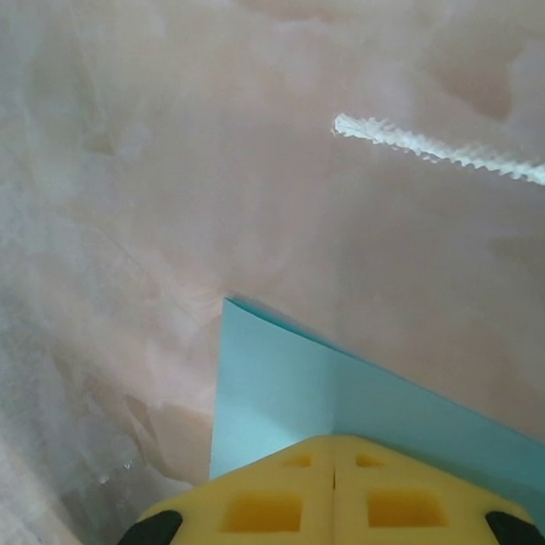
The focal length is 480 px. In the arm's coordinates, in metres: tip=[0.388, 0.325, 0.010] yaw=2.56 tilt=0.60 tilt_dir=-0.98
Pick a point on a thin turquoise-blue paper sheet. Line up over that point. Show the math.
Thin turquoise-blue paper sheet: at (289, 388)
Going straight down, the gripper lands at: (339, 457)
Error right in the picture ≈ -0.011 m
Error up in the picture ≈ 0.012 m
Picture right, in the arm's axes = (cos(yaw), sin(yaw)) = (cos(2.56), sin(2.56)) = (-0.836, 0.549)
Picture up, in the arm's axes = (-sin(yaw), cos(yaw)) = (-0.549, -0.836)
Move = error right × picture right + error up × picture up = -0.011 × (-0.836, 0.549) + 0.012 × (-0.549, -0.836) = (0.003, -0.016) m
New position = tip + move = (0.388, 0.325) + (0.003, -0.016) = (0.391, 0.309) m
Distance to move = √(0.003² + (-0.016)²) = 0.016 m
Lined up before moving (within 0.02 m)? 0.016 < 0.02, so yes
